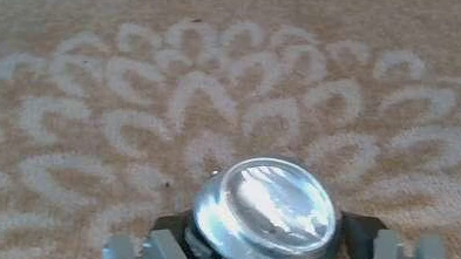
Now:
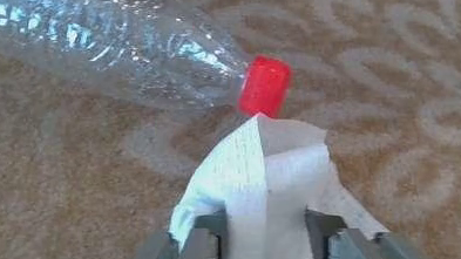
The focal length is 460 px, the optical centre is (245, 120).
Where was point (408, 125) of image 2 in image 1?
[72, 236]
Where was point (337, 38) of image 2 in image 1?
[30, 145]
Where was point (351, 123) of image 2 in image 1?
out of view
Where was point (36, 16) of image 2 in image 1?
out of view
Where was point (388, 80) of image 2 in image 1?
[70, 186]
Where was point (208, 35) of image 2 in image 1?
out of view
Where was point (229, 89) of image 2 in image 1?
out of view
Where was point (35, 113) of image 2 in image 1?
out of view
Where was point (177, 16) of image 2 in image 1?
out of view
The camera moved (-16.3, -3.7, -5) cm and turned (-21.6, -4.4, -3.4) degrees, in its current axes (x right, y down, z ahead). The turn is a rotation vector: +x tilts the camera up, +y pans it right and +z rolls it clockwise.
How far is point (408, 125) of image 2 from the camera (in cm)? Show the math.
Same point in image 1: (72, 236)
Lens distortion: small
Without the rotation = (72, 236) rotated by (21.6, 4.4, 3.4) degrees = (113, 50)
Disparity in x = 113 - 408 = -295 px
Pixels from centre = 113 - 245 = -132 px
Depth = (focal length * move right - pixels from centre * move ahead) / disparity = (460 * (-16.3) - (-132) * (-5)) / (-295) = (-7498 - 660) / (-295) = -8158 / (-295) = 27.7 cm
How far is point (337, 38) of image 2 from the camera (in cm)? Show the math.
Same point in image 1: (30, 145)
Lens distortion: small
Without the rotation = (30, 145) rotated by (21.6, 4.4, 3.4) degrees = (65, -44)
Disparity in x = 65 - 337 = -272 px
Pixels from centre = 65 - 245 = -180 px
Depth = (focal length * move right - pixels from centre * move ahead) / disparity = (460 * (-16.3) - (-180) * (-5)) / (-272) = (-7498 - 900) / (-272) = -8398 / (-272) = 30.9 cm
